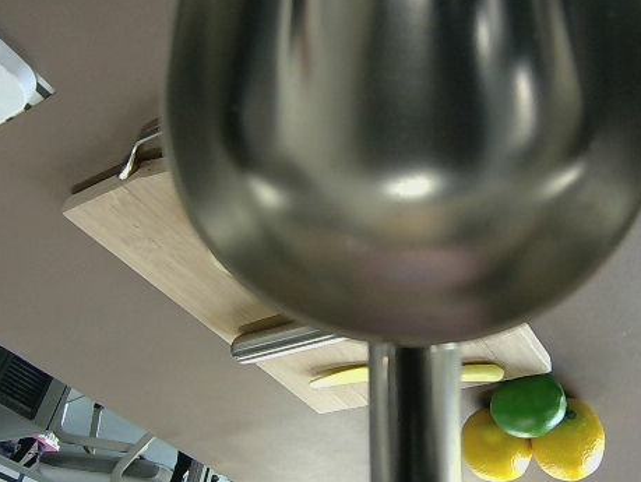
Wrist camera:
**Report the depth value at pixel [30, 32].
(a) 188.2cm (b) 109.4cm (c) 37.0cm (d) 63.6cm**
(c) 37.0cm

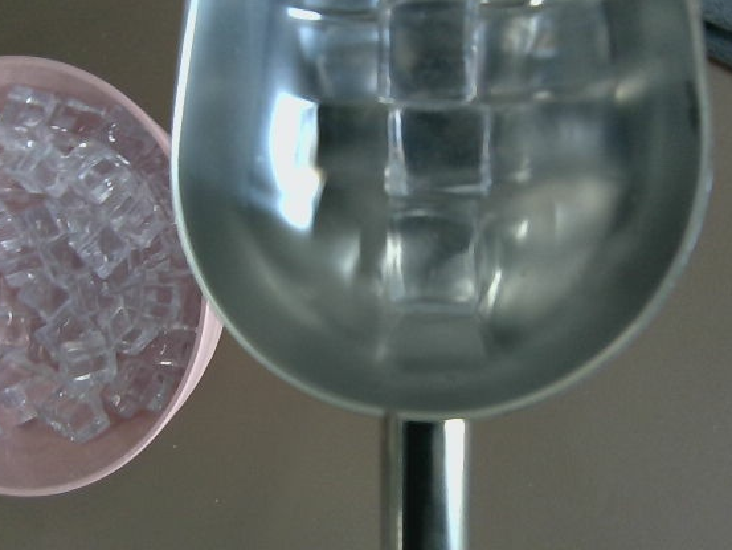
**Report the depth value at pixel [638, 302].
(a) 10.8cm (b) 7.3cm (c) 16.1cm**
(a) 10.8cm

